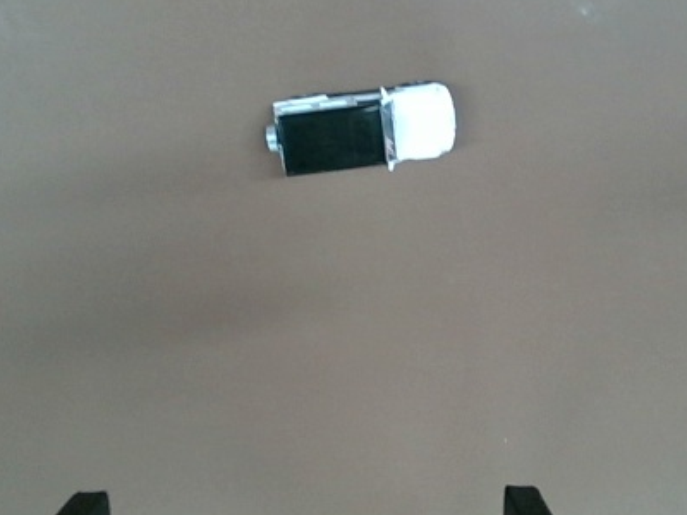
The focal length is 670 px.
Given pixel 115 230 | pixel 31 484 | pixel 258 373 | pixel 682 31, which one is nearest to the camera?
pixel 682 31

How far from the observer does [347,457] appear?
596 millimetres

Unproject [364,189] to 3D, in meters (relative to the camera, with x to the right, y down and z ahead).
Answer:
(0.016, -0.052, 0.508)

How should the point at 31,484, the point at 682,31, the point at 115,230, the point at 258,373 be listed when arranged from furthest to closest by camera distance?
1. the point at 31,484
2. the point at 258,373
3. the point at 115,230
4. the point at 682,31

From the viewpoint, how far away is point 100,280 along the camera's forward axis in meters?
0.535

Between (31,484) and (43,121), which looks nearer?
(43,121)

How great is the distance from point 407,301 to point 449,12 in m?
0.222

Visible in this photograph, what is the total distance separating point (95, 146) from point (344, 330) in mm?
240

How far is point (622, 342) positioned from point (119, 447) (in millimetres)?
445

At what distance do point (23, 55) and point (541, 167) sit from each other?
0.386 meters

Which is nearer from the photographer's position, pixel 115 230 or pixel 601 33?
pixel 601 33

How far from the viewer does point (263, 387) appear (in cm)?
57.1

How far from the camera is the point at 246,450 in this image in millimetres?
594

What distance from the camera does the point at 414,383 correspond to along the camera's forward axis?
568 millimetres

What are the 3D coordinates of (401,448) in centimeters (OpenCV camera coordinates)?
(5.1, 17.0, 59.3)

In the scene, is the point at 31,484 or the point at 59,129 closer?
the point at 59,129

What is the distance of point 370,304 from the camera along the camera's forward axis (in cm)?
54.1

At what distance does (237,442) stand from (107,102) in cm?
30.6

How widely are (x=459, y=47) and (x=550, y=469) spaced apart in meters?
0.380

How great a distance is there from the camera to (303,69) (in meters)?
0.476

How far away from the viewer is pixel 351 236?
0.521m

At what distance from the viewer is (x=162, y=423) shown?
0.584m

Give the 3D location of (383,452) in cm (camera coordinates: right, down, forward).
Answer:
(3.6, 17.4, 59.3)
